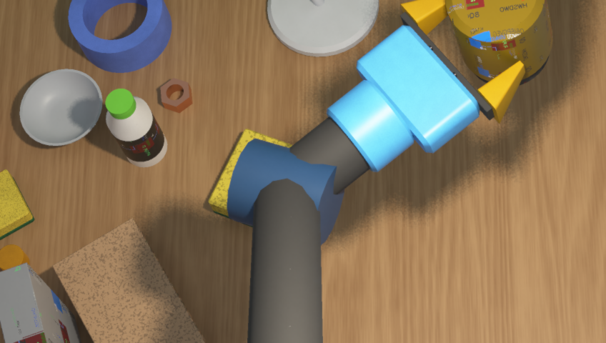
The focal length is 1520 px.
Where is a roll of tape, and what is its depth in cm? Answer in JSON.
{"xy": [125, 48], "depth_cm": 170.4}
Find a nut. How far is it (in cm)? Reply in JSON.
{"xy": [174, 88], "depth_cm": 171.9}
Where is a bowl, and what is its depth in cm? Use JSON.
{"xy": [61, 107], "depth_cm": 173.6}
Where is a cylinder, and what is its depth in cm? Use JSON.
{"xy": [12, 256], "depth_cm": 164.8}
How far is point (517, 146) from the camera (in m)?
1.64
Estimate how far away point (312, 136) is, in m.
1.32
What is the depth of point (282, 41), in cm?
172.1
